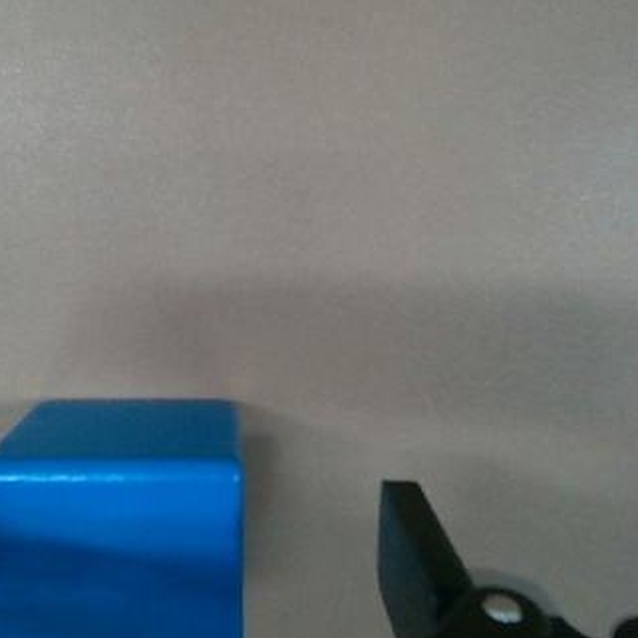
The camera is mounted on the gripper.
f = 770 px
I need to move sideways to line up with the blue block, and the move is 1.0 cm left.
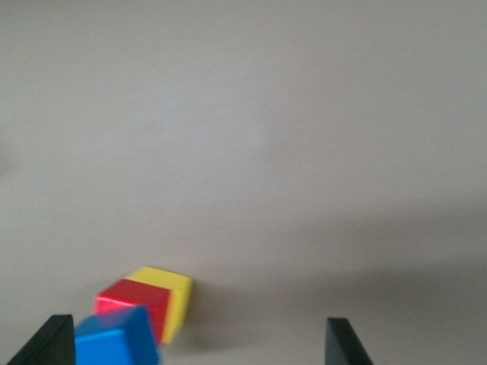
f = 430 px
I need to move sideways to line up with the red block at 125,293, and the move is 7.3 cm left.
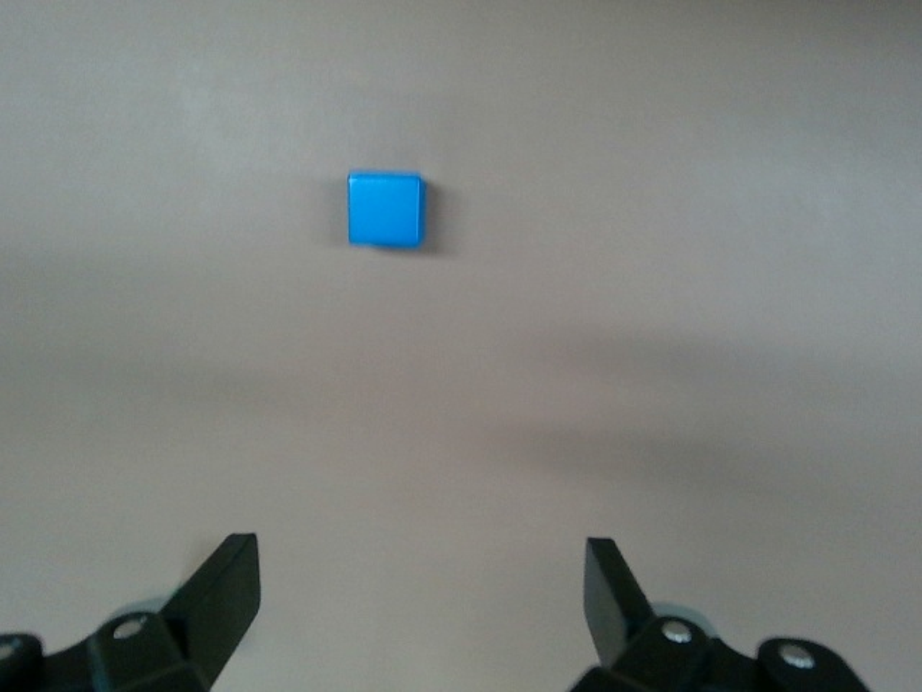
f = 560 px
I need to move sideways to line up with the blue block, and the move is 4.1 cm left.
